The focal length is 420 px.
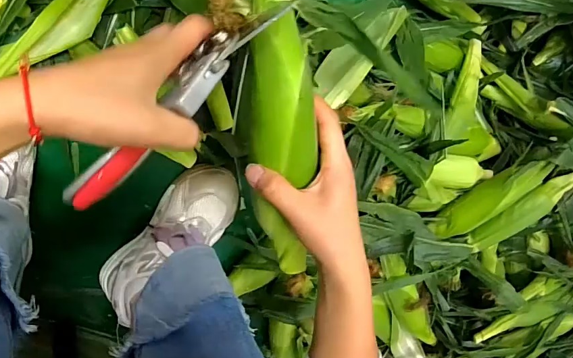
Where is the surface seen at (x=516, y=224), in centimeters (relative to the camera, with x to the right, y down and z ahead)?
(37.9, 8.6, 60.1)

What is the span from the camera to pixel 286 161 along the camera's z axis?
1.031ft

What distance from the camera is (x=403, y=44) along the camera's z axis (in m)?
0.519

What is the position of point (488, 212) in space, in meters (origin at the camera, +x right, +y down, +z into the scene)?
(0.324, 0.063, 0.606)

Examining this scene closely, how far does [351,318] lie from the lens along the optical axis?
34.6cm

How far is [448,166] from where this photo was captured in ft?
1.925

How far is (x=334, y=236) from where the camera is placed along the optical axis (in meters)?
0.324

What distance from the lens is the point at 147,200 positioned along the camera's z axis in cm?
52.6

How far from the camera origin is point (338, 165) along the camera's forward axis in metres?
0.328

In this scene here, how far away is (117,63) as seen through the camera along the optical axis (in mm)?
213

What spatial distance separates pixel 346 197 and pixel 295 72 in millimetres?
110

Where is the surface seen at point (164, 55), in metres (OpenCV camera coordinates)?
(-0.072, -0.074, 0.234)

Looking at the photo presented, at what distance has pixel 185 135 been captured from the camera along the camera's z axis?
22.9 centimetres
